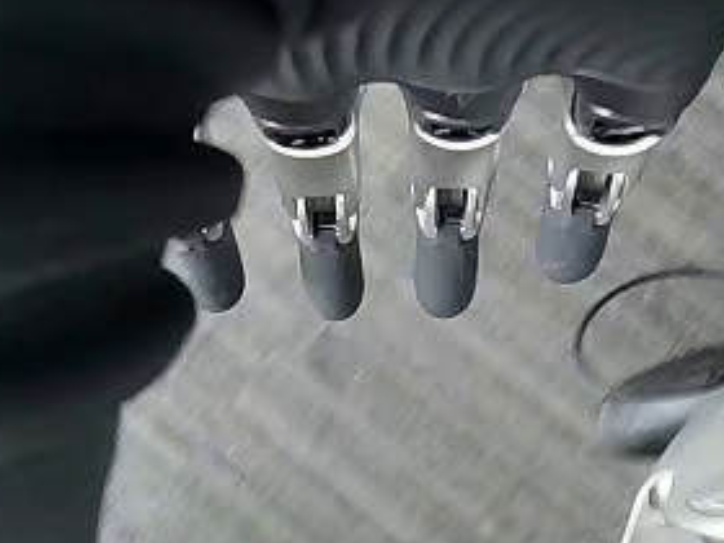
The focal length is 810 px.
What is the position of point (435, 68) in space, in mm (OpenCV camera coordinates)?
(8, -20, 90)

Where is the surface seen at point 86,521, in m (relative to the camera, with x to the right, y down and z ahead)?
(-0.024, 0.021, 0.067)

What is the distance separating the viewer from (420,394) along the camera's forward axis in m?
0.680

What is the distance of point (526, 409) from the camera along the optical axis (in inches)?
26.03

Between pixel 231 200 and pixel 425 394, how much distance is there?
2.027ft

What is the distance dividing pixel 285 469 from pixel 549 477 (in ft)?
0.742

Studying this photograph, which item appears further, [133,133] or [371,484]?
[371,484]

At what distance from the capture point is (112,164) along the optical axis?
0.057m

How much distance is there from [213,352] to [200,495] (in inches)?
5.01

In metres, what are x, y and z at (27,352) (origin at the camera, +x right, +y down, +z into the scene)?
(-0.022, 0.006, 0.055)

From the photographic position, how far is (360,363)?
692mm

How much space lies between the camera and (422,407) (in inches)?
26.69

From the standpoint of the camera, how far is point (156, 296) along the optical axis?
6.7cm

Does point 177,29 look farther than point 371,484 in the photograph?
No

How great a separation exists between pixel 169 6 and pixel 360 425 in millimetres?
646

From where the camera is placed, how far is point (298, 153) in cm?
15.1

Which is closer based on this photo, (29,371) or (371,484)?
(29,371)

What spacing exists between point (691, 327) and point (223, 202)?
0.625 m

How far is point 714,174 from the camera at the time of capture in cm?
64.0

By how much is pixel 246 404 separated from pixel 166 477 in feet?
0.328

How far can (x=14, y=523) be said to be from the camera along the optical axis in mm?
58
